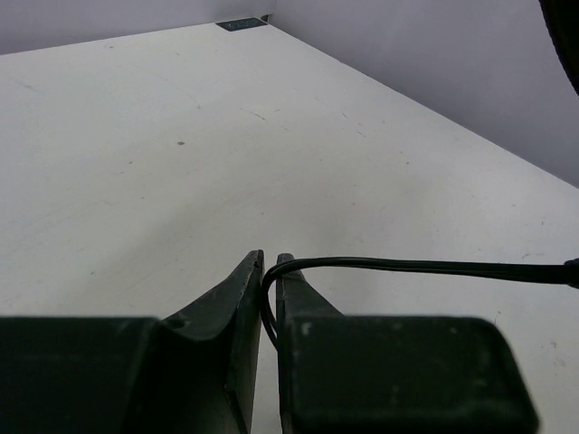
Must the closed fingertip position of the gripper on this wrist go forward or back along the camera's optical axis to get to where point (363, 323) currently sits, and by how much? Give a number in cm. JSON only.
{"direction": "back", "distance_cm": 11.5}

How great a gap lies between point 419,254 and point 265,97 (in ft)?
0.902

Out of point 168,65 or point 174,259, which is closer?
point 174,259

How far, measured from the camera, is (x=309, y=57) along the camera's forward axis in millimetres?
593

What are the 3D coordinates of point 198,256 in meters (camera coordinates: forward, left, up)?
(0.266, 0.063, -0.027)

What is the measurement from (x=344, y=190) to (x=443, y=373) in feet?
1.124

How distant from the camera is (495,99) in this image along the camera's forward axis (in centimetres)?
57.3

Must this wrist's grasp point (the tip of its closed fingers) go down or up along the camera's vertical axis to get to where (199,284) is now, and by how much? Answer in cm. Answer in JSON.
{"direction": "down", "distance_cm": 2.8}

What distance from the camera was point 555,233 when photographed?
0.413 meters

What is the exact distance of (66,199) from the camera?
270 millimetres

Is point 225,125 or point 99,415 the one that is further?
point 225,125

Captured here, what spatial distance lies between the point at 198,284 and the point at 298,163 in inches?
7.20

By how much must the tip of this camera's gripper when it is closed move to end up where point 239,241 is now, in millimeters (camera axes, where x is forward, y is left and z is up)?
(136, 29, 0)

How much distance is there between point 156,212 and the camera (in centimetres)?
28.4

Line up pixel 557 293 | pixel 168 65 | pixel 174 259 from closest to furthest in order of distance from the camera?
pixel 174 259 < pixel 557 293 < pixel 168 65

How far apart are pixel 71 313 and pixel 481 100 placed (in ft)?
2.107

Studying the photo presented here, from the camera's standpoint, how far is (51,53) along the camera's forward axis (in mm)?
399

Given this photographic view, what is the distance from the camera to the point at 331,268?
11.53 inches

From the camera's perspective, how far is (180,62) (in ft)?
1.522

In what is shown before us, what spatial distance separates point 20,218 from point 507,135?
67.0cm

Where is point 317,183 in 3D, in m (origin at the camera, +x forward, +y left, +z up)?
(0.363, -0.035, 0.037)

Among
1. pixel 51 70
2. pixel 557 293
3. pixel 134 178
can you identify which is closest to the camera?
pixel 134 178

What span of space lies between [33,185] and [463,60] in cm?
61.8

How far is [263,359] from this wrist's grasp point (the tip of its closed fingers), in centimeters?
10.3

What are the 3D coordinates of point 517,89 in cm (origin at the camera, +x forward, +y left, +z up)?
(55.1, -36.9, 20.6)

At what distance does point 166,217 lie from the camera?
0.928 feet
